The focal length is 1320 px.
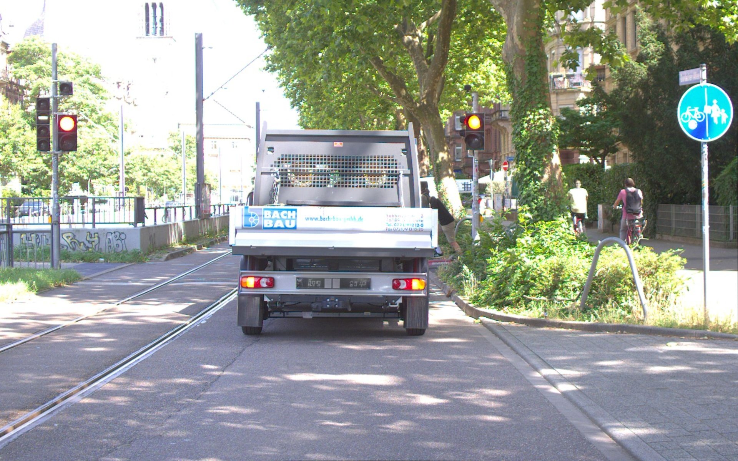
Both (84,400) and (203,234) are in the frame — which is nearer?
(84,400)

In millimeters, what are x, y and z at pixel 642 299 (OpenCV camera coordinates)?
(3094, 819, 14763)

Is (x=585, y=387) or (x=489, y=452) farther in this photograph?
(x=585, y=387)

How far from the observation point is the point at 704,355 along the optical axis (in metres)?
12.1

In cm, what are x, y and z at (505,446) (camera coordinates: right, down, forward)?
(86, 136, 816)

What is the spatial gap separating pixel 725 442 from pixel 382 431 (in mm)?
2169

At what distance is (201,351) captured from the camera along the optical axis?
12.9 m

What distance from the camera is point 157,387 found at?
10527 mm

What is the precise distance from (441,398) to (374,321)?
4.17 metres

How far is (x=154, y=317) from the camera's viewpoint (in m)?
16.5

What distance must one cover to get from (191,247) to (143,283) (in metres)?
12.9

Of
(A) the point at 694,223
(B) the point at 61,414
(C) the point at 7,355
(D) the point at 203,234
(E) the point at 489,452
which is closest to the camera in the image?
(E) the point at 489,452

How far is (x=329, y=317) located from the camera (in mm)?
14224

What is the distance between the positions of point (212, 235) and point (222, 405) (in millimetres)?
33812

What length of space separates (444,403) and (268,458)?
2.43 m

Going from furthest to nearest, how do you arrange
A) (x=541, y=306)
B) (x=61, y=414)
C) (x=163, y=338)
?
(x=541, y=306), (x=163, y=338), (x=61, y=414)

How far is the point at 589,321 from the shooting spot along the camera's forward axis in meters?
14.6

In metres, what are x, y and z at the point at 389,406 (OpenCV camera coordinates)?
(0.17, 1.34, 9.79)

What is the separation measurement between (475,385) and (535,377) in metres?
0.70

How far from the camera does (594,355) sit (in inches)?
489

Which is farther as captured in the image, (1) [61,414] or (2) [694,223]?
(2) [694,223]

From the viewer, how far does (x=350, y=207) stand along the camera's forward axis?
14902mm

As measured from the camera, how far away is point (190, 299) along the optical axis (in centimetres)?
1914
